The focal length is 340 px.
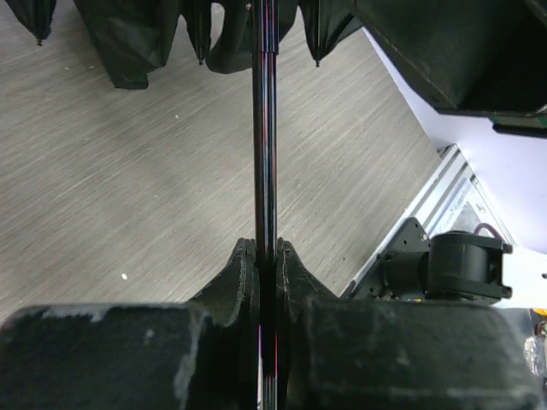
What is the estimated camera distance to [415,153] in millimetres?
560

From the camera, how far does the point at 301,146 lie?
0.438 m

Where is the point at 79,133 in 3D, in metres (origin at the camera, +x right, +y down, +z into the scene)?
(-0.181, -0.068, 0.308)

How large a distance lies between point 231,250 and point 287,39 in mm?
301

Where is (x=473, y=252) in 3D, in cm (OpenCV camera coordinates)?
(21.1, 4.8, 35.4)

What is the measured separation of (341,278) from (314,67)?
0.967 feet

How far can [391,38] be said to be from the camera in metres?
0.125

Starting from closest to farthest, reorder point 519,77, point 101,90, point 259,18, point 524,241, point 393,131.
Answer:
point 259,18 → point 519,77 → point 101,90 → point 393,131 → point 524,241

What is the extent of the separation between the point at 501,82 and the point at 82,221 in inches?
12.39

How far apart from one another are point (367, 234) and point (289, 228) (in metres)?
0.129

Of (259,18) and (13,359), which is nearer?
(13,359)

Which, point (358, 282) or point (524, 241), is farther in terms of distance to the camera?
point (524, 241)

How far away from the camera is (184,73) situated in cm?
37.3

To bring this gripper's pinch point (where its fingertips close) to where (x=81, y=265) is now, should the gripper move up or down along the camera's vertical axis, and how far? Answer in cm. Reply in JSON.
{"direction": "down", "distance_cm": 3.3}

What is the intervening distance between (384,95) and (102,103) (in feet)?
1.378

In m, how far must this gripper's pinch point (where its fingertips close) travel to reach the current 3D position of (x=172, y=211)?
0.215

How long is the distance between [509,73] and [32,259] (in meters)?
0.338

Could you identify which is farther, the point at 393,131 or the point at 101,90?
the point at 393,131

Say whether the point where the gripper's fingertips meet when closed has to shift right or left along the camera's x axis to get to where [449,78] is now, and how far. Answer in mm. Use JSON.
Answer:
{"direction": "right", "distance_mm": 75}

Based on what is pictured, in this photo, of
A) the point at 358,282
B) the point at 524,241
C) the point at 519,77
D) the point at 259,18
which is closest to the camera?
the point at 259,18

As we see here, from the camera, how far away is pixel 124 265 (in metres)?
0.308

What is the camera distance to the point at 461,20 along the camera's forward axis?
0.129 meters

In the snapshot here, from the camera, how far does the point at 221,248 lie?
1.175 feet

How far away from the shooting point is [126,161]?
32.5 cm

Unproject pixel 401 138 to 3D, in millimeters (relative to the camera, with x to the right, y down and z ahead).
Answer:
(208, -111, 547)

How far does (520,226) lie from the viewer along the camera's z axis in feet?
2.123

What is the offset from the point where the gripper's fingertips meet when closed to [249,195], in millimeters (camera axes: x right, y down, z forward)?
(-26, -32, 237)
